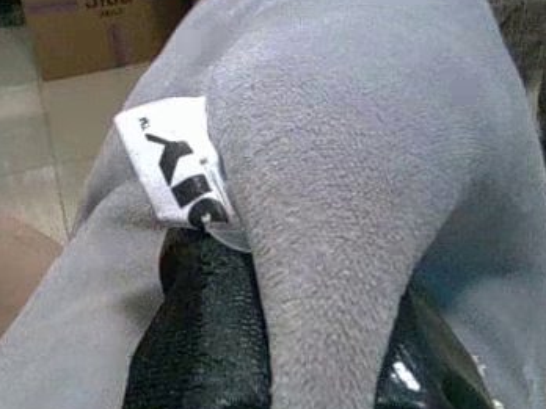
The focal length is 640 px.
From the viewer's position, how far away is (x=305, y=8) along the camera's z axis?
9.2 centimetres

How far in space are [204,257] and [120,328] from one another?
1.50 inches

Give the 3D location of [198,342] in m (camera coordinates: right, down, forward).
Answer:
(-0.007, 0.013, 0.061)

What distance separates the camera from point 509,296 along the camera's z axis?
0.376ft

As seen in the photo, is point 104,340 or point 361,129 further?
point 104,340

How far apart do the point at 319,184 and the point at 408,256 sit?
0.040 ft

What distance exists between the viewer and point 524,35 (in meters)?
1.03

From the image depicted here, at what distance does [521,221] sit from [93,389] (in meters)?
0.07

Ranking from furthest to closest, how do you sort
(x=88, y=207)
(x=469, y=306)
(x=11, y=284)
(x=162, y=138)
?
(x=11, y=284), (x=88, y=207), (x=469, y=306), (x=162, y=138)

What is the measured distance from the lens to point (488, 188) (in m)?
0.10

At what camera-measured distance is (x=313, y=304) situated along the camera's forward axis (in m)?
0.06

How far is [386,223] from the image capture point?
66mm

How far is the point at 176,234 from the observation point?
0.248ft

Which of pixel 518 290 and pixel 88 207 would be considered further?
pixel 88 207

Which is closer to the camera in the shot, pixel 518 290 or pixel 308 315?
pixel 308 315

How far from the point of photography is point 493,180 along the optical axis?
0.10 meters

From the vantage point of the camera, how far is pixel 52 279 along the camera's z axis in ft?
0.40

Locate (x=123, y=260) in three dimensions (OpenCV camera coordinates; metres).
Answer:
(-0.026, 0.010, 0.109)

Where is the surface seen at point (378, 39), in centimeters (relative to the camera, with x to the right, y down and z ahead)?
(1.4, -2.2, 8.4)

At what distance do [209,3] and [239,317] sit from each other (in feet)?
0.37

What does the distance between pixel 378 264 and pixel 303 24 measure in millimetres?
37

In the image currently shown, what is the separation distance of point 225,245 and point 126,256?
46mm

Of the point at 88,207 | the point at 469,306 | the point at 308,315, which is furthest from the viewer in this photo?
the point at 88,207
